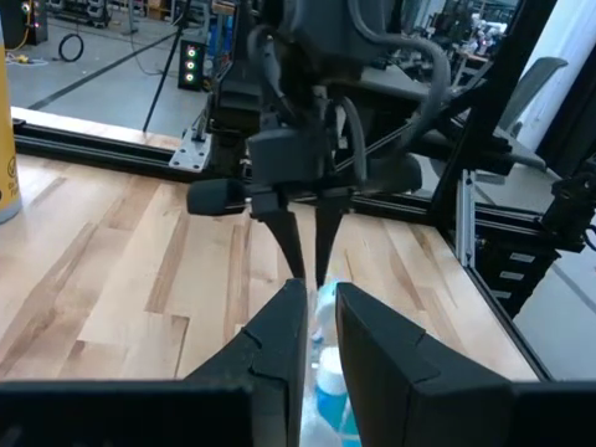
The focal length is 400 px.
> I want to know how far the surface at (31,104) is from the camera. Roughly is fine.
290 cm
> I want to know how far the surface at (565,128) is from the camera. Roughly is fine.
371 cm
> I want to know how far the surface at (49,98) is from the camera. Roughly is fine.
307 cm
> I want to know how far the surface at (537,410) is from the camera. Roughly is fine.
4 cm
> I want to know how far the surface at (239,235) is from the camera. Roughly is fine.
52 cm
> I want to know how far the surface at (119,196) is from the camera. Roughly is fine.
54 cm
